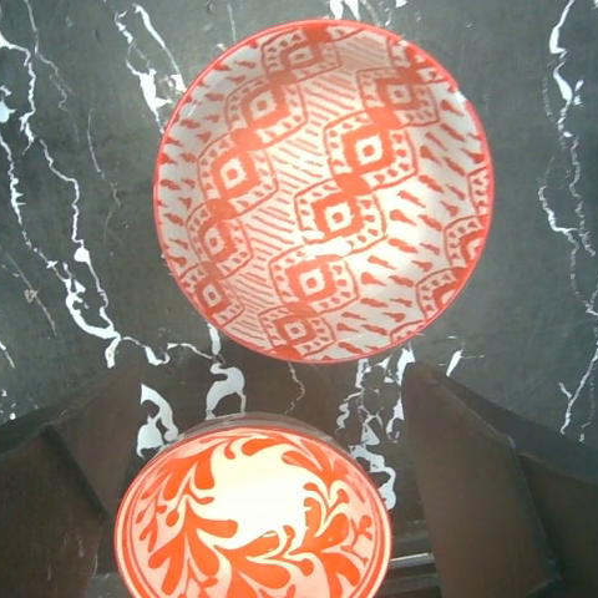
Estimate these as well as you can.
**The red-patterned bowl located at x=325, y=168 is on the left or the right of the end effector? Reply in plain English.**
From what I can see, right.

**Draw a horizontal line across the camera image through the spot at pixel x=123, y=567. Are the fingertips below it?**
No.

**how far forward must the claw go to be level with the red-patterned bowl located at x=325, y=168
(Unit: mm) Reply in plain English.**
About 108 mm along the axis.

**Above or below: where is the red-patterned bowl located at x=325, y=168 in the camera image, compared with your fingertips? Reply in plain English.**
The red-patterned bowl located at x=325, y=168 appears above the fingertips in the camera image.

